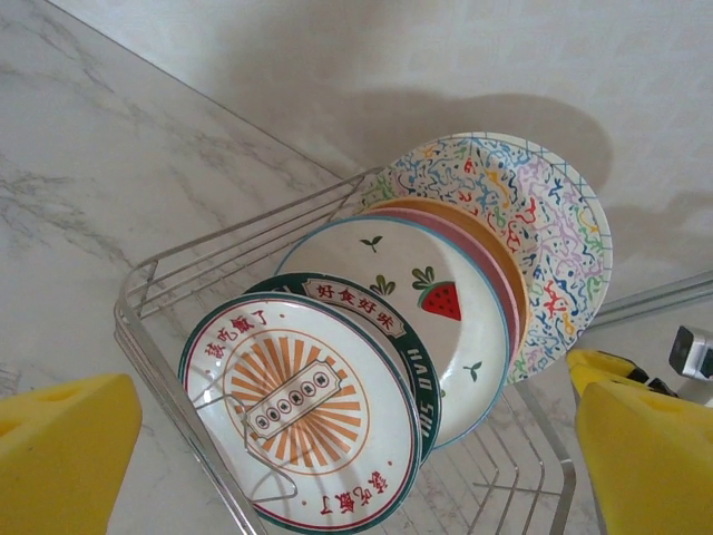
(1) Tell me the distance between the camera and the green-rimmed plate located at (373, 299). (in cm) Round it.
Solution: Estimated at 28 centimeters.
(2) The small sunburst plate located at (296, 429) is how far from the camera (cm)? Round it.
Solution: I'd say 31 centimeters.
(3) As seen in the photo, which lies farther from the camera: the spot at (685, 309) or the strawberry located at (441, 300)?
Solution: Looks like the spot at (685, 309).
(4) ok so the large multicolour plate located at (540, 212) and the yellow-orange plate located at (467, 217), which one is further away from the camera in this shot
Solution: It would be the large multicolour plate.
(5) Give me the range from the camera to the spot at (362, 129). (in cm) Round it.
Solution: 51 centimeters from the camera.
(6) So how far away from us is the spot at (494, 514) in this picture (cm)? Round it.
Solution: Approximately 53 centimeters.
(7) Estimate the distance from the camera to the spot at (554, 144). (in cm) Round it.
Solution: About 50 centimeters from the camera.
